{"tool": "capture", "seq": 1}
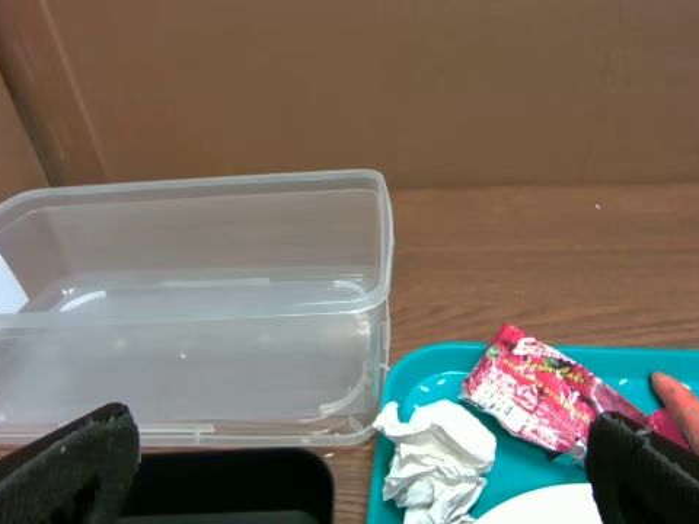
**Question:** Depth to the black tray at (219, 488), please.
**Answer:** Depth: 24.6 cm.

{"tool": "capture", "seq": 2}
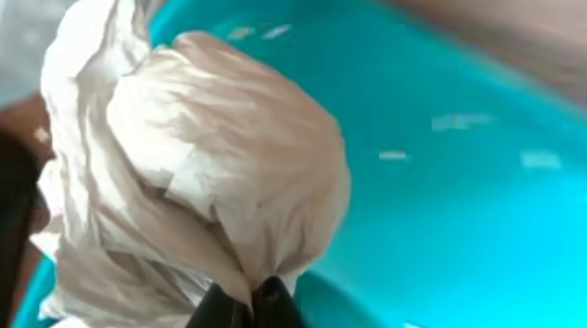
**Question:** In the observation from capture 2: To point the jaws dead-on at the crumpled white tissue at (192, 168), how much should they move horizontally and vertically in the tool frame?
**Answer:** 0.9 cm to the left and 2.1 cm up in the tool frame.

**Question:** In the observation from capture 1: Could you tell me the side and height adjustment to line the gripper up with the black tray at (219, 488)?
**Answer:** Move 7.5 cm to the left and 14.1 cm down.

